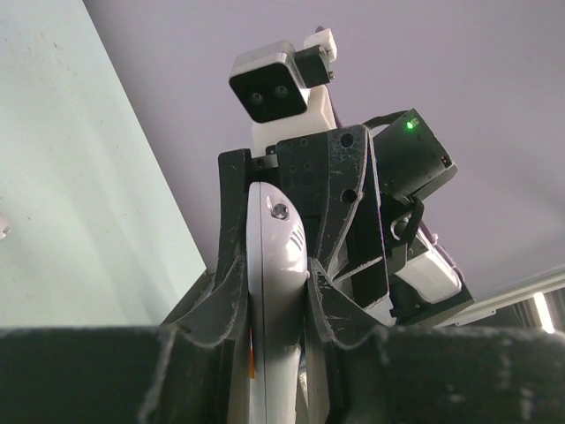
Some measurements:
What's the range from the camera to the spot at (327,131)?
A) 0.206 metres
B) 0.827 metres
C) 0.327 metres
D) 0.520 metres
A
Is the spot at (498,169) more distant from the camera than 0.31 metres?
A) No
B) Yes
B
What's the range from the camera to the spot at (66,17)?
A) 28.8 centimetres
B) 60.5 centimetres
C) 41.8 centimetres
B
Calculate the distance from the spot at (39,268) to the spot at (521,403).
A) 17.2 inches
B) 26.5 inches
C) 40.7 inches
A
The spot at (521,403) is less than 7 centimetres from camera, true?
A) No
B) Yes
B
